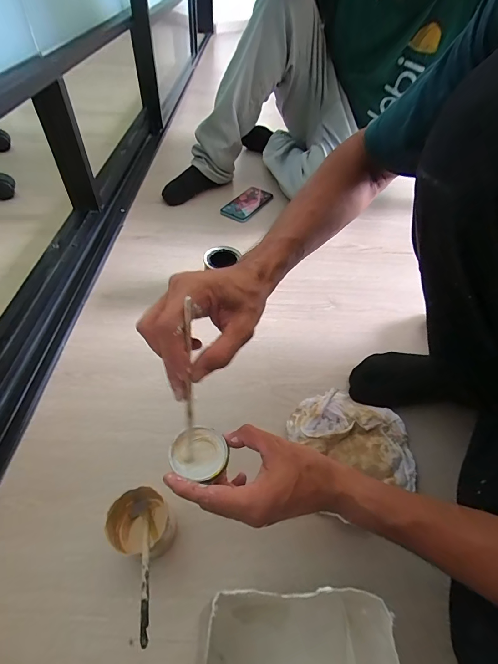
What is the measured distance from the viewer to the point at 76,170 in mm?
764

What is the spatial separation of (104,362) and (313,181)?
0.409 meters

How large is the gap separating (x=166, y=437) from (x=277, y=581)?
8.58 inches

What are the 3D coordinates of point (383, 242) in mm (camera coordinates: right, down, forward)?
(326, -216, 785)

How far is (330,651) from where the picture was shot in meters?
0.327

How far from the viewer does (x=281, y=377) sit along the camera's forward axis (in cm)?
52.9

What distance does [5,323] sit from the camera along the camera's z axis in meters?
0.527

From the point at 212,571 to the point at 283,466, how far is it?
173mm

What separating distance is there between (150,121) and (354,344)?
99.2 cm

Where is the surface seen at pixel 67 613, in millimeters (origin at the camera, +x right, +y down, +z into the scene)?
(-188, 292, 335)

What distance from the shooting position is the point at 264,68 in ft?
2.306

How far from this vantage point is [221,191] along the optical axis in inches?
34.62

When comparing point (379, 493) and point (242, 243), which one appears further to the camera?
point (242, 243)

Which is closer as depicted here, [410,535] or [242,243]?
[410,535]

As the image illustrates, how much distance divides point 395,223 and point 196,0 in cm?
138.6

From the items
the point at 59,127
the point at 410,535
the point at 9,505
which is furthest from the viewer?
the point at 59,127

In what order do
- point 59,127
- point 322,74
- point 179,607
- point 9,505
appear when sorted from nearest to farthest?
1. point 179,607
2. point 9,505
3. point 59,127
4. point 322,74

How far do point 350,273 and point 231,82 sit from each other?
497mm

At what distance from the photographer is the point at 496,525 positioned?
266 millimetres

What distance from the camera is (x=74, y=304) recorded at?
59.0 cm

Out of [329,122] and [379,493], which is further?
[329,122]

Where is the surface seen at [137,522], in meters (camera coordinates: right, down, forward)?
(-0.113, 0.192, 0.327)

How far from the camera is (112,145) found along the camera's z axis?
1065mm
